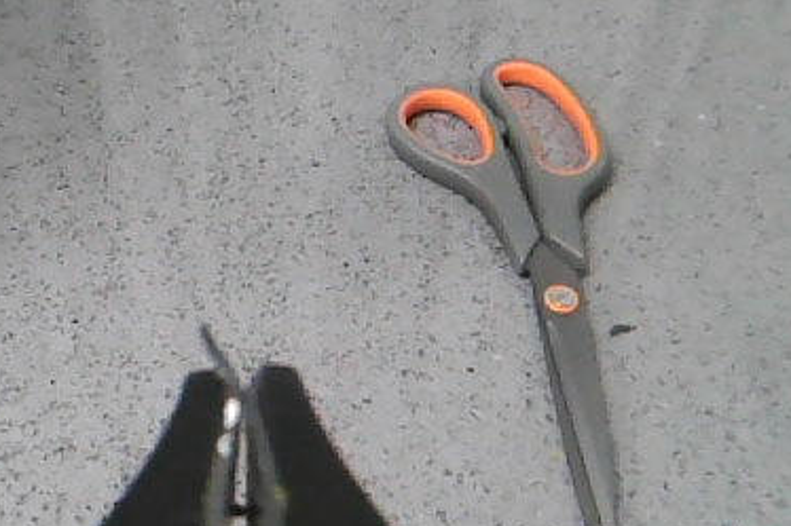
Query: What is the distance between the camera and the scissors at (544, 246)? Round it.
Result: about 35 cm
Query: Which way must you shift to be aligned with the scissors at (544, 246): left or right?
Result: right
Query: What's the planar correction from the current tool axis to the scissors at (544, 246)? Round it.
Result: right 10 cm, down 8 cm
